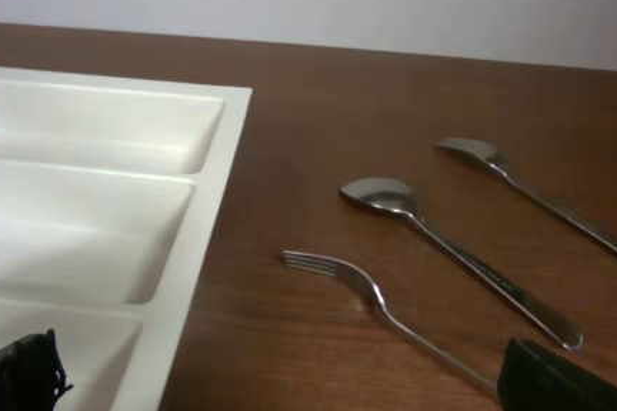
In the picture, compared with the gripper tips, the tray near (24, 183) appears higher.
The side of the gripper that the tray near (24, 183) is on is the left.
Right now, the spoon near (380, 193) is 27.4 centimeters from the gripper tips.
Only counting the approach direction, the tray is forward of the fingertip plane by 20.8 centimeters.
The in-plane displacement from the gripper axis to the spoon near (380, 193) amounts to 7.8 centimeters to the right and 7.9 centimeters down.
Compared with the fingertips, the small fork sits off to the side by 3.1 centimeters to the right.
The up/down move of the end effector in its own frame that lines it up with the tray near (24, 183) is 5.3 centimeters down.
